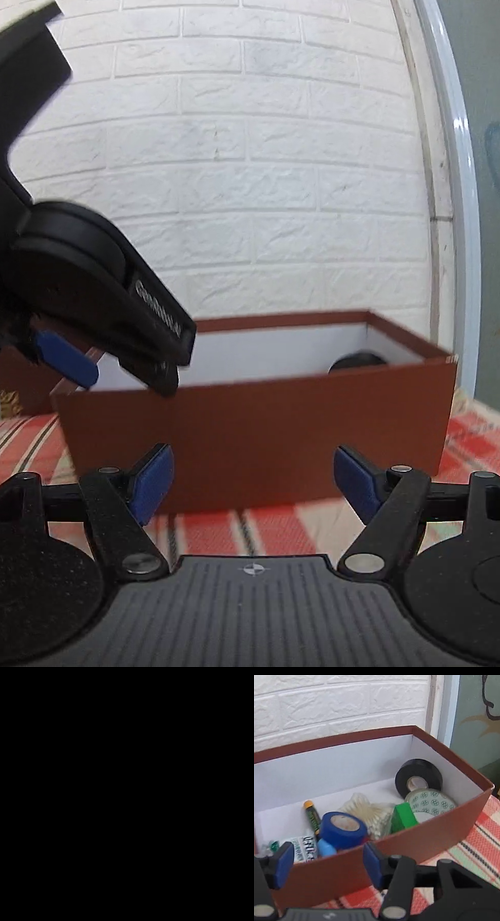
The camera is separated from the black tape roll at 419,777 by 35 cm.
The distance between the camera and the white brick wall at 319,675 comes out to 36 cm.
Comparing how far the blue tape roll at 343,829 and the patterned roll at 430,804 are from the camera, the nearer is the blue tape roll.
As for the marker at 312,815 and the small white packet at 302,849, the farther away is the marker.
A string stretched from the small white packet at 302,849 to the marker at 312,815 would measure 7 cm.
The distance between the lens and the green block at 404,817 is 27 cm.
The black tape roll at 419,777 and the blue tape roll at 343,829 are 15 cm apart.
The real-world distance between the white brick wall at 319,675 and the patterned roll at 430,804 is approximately 30 cm.
